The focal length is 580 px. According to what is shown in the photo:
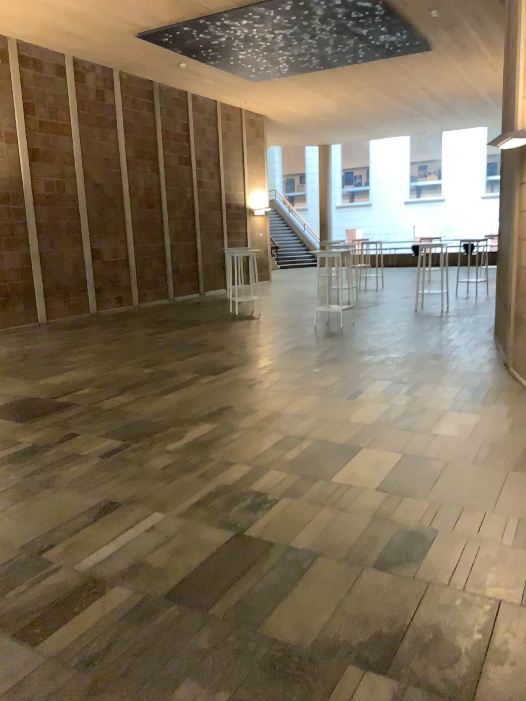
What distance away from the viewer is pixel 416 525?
2951mm

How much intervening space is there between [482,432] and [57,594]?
3.02 m

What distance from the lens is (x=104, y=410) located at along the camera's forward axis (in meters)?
4.92

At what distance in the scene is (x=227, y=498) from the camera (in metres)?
3.33

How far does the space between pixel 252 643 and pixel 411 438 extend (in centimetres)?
234

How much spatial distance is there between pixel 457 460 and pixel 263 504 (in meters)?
1.35

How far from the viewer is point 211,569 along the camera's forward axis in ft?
8.62

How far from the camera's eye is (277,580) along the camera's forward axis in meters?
2.53

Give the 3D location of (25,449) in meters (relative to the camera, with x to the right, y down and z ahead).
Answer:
(-1.71, 0.72, 4.15)

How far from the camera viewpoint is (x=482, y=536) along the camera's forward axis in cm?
282

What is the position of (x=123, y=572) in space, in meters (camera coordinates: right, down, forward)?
(-0.63, 1.01, 2.62)

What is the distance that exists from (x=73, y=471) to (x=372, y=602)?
7.20 feet

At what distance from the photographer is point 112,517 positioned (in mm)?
3131

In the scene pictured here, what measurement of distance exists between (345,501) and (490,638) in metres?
1.19

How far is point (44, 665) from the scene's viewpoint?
2090mm

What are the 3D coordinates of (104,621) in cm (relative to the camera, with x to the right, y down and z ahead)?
(-63, 108, 229)

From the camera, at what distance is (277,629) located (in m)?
2.21
